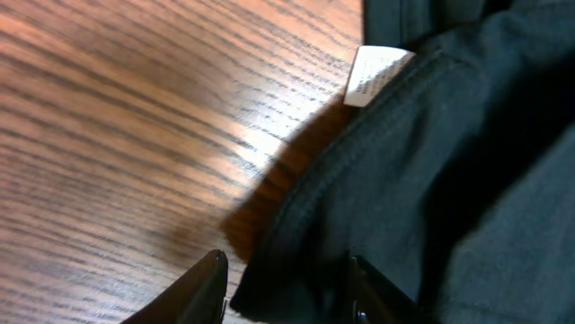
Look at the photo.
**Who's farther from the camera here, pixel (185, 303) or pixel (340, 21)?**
Pixel (340, 21).

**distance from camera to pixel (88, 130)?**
3.9 in.

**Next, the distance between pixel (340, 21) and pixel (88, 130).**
4.1 in.

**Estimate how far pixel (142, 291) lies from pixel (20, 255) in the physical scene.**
1.6 in.

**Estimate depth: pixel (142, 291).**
4.3 in.

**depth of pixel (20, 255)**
3.9 in.

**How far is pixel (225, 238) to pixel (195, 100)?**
2.2 in.

